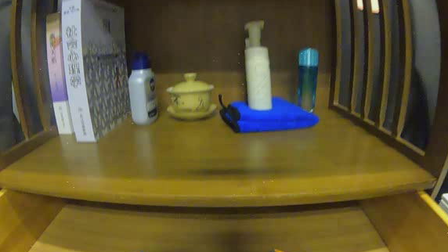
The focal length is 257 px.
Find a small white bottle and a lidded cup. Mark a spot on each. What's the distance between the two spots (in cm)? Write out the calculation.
Small white bottle: at (143, 89), depth ≈ 38.0 cm
Lidded cup: at (190, 95), depth ≈ 39.4 cm
Offset in the image plane ≈ 7.4 cm
Depth offset = 39.4 − 38.0 = 1.4 cm
Distance = √(offset in the image plane² + depth offset²) = √(7.4² + 1.4²) = 7.5 cm
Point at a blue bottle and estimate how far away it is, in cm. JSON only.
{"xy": [308, 79], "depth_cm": 39.9}
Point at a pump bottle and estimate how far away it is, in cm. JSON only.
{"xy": [257, 67], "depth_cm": 40.9}
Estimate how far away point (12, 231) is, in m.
0.234
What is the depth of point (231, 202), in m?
0.209
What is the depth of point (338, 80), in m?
0.458
